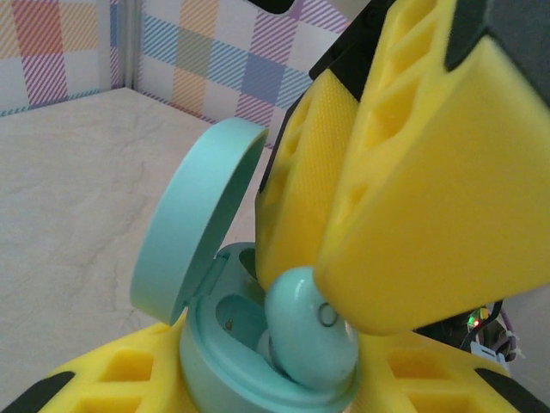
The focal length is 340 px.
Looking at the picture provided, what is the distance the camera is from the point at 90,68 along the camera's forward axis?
737mm

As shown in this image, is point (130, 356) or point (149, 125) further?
point (149, 125)

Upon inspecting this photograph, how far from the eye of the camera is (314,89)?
9.8cm

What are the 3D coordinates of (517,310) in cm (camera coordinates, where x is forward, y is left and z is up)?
(51.0, -37.8, -15.7)

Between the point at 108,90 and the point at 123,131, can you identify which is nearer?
the point at 123,131

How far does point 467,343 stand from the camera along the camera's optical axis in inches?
16.36

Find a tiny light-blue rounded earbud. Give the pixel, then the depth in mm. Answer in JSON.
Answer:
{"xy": [311, 335], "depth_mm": 57}

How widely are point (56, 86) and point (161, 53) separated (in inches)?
9.57

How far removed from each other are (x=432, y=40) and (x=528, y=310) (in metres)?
0.63

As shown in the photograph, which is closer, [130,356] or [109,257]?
[130,356]

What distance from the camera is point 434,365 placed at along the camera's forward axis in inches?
2.57

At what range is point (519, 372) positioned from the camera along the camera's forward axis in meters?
0.41

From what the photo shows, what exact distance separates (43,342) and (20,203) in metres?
0.21

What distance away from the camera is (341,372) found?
59 millimetres

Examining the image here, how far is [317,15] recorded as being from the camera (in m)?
0.64

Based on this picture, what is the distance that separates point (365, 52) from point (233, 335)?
0.09 m

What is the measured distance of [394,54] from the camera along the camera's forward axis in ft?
0.19

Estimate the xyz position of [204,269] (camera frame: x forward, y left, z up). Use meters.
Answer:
(0.081, 0.016, -0.015)
